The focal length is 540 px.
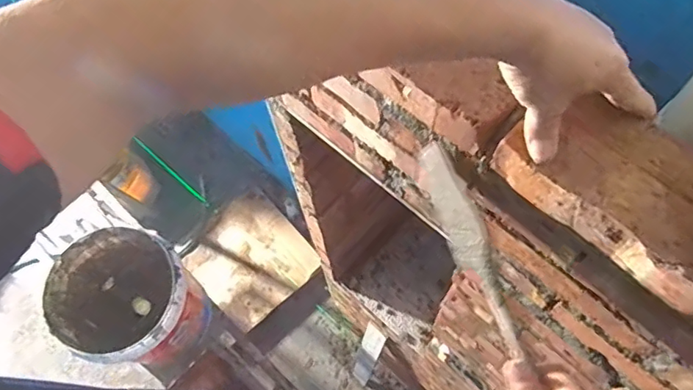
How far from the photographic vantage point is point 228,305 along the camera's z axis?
228.3 centimetres

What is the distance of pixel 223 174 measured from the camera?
98.49 inches

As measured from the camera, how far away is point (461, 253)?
0.505 m

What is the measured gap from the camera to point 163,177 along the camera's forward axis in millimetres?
2444

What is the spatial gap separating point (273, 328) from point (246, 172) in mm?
734

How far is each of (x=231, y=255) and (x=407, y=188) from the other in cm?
186.5

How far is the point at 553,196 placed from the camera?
42.6 cm

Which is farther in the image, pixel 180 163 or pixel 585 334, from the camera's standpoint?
pixel 180 163

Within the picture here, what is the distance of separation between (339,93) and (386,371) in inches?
68.59

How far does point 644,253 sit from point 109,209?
1950 millimetres

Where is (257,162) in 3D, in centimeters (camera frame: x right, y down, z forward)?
(-40.8, -14.6, 252.1)

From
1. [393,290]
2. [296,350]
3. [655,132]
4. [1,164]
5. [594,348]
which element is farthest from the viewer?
[296,350]

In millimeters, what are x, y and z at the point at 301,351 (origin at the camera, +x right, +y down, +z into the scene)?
(-186, 651, 2222)

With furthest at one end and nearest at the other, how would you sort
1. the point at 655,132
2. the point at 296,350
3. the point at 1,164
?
1. the point at 296,350
2. the point at 655,132
3. the point at 1,164

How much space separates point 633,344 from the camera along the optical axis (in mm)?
498

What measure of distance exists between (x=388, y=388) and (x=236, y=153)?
1.234 metres

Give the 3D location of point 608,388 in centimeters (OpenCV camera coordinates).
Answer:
(32.2, 23.8, 64.5)

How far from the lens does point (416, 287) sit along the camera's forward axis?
1.469 meters

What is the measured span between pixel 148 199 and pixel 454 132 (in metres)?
2.172

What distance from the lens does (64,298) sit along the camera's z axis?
4.378ft

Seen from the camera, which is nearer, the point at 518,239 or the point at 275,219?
the point at 518,239

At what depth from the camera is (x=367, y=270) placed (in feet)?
4.817
